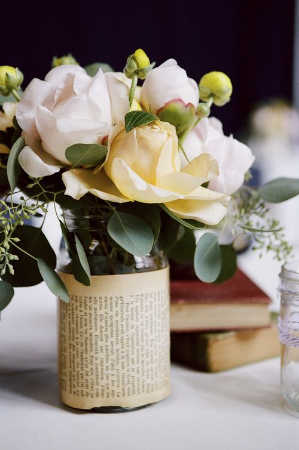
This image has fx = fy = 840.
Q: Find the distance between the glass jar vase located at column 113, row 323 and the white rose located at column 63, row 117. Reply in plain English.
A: Just about 7.2 inches.
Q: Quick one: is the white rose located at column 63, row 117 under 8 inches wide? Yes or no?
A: yes
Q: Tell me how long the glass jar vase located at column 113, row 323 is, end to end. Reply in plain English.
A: 6.8 inches end to end.
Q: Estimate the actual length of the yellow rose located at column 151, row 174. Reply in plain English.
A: Looks like 5.1 inches.
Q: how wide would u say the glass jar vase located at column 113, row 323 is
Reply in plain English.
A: About 3.7 inches.
